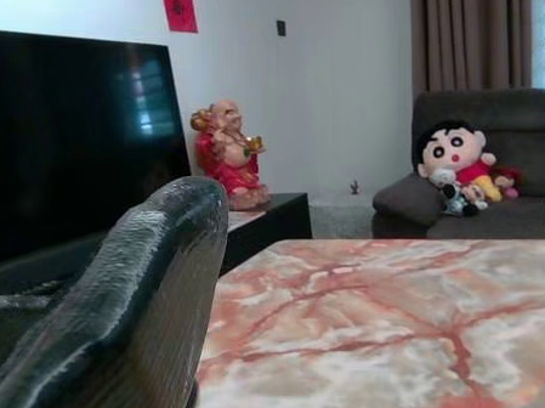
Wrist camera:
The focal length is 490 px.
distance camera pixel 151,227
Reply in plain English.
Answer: 7 centimetres, roughly.
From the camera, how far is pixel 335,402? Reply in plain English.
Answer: Around 37 centimetres.
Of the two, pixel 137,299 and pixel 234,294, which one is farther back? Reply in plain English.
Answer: Pixel 234,294 sits farther back.
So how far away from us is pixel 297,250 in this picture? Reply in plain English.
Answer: Somewhere near 79 centimetres.
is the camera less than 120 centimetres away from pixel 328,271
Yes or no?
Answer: Yes
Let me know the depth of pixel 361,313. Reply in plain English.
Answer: Approximately 52 centimetres.
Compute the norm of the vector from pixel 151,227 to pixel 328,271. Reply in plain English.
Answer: Just about 61 centimetres.
